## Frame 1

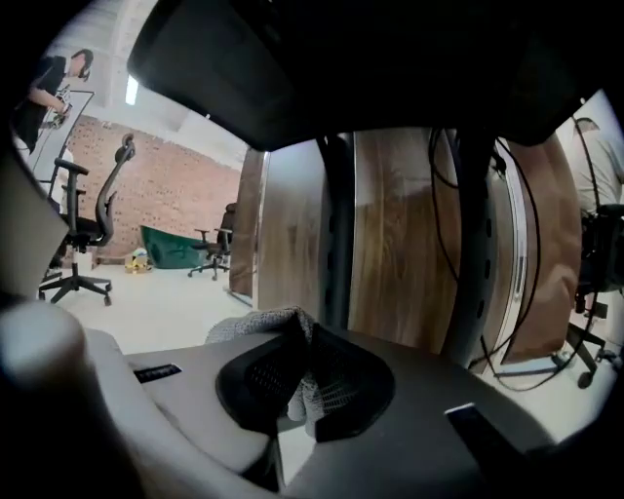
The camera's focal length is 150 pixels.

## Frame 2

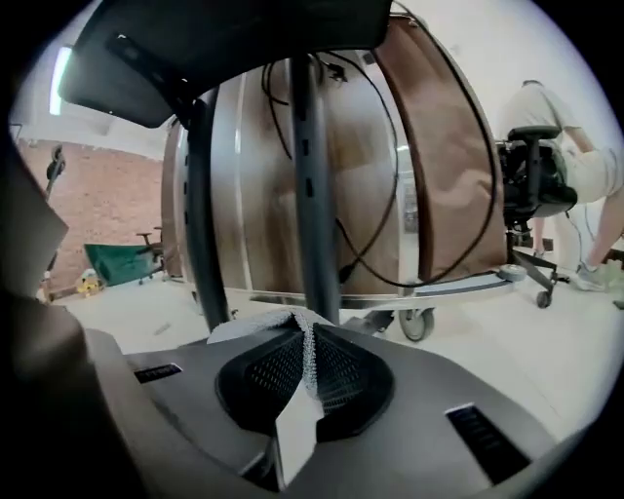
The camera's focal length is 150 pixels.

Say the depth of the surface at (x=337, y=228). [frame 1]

7.9 in

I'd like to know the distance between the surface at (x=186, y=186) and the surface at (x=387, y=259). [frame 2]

14.5 in

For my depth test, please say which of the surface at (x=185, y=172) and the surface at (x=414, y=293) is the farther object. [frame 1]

the surface at (x=185, y=172)

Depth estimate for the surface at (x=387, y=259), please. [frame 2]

9.9 in

